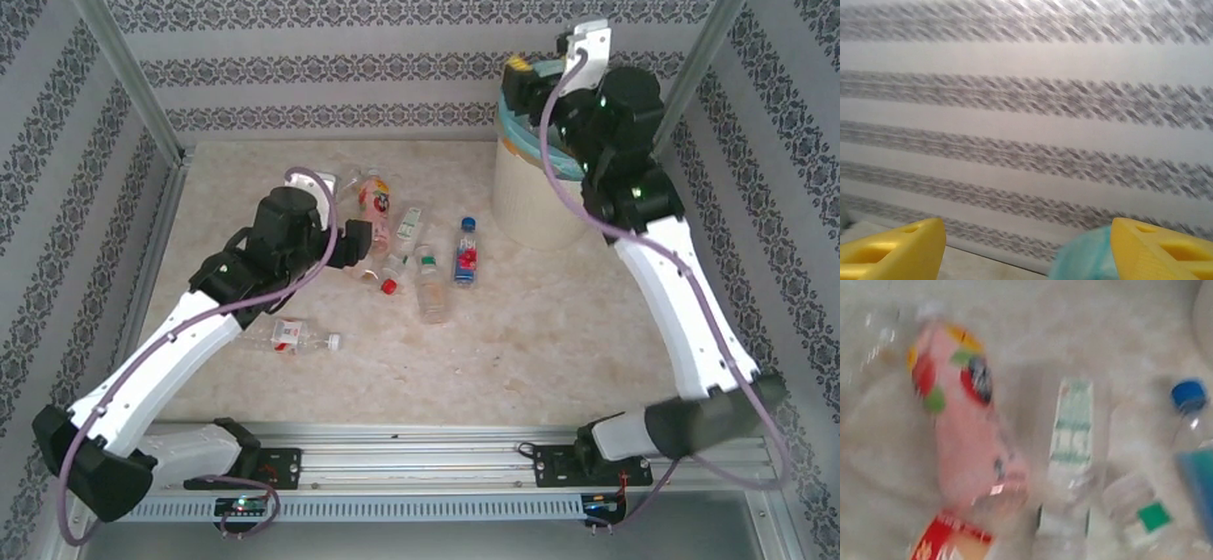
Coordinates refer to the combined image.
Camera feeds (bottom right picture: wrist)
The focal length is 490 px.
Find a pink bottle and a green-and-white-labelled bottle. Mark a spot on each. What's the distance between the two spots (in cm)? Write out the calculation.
Pink bottle: pixel (965, 429), depth ≈ 36.5 cm
Green-and-white-labelled bottle: pixel (1073, 429), depth ≈ 37.8 cm
Offset in the image plane ≈ 8.1 cm
Depth offset = 37.8 - 36.5 = 1.3 cm
Distance = sqrt(offset in the image plane^2 + depth offset^2) = sqrt(8.1^2 + 1.3^2) = 8.2 cm
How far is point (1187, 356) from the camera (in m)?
0.513
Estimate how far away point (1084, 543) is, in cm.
36.3
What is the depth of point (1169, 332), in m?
0.530
